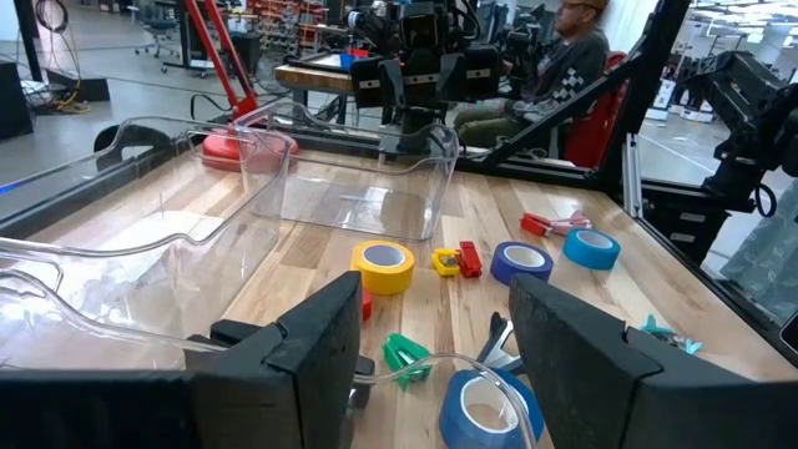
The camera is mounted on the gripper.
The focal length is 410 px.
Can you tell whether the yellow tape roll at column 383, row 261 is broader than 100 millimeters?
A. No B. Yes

A

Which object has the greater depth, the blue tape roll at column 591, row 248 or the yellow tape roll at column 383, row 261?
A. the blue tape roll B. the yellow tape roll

A

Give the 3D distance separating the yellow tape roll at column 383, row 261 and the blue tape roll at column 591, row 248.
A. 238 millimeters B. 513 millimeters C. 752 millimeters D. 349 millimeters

A

